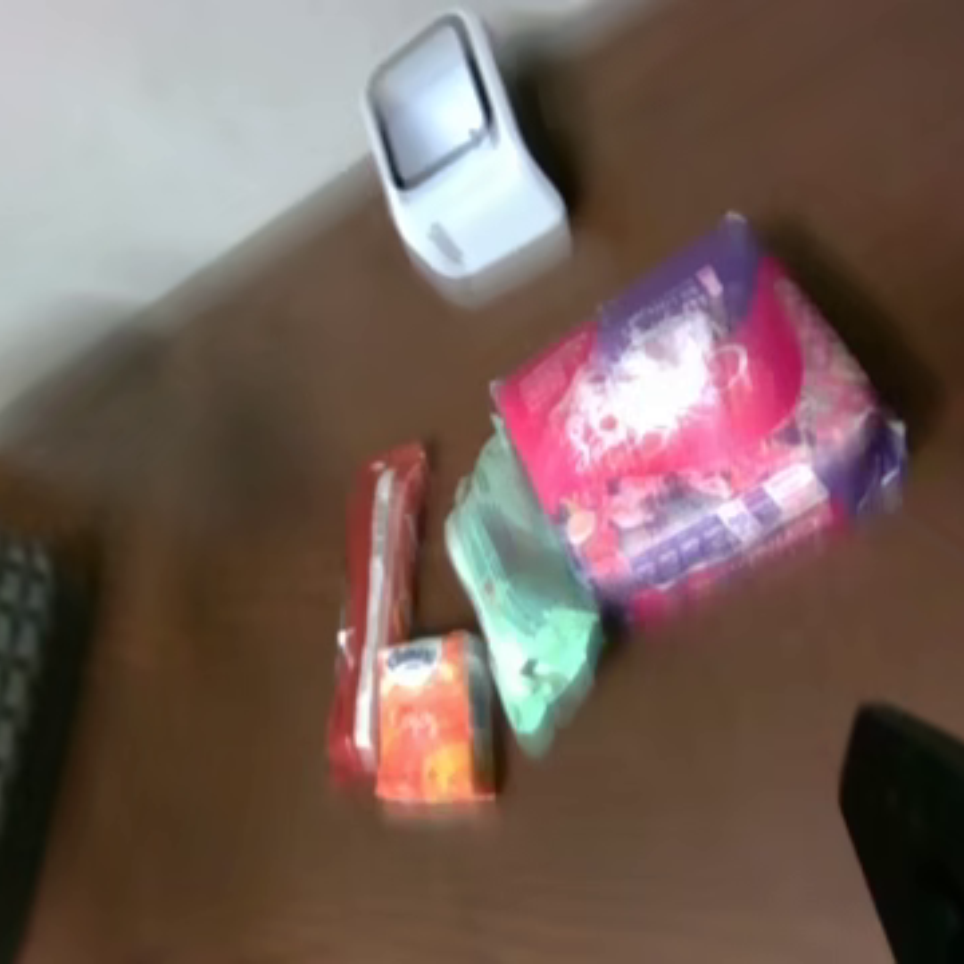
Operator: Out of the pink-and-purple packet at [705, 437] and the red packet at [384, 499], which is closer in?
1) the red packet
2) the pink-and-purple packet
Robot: 2)
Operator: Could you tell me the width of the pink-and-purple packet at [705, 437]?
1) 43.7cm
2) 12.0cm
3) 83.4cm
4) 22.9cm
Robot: 2)
